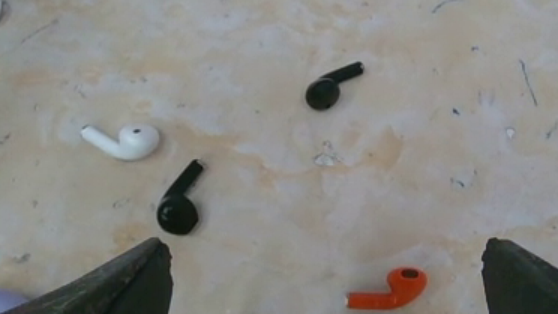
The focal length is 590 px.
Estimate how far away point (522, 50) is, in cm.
27.9
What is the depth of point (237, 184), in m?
0.247
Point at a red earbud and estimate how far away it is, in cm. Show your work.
Position in the image: (396, 287)
Edge pixels: (355, 309), (426, 273)
Span in the image = √((426 - 355)² + (309 - 273)²) = 80 px
True span ≈ 3.1 cm
Distance from the camera = focal length × true span / span in the image = 590 × 3.1 / 80 = 22.9 cm
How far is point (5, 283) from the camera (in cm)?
22.7
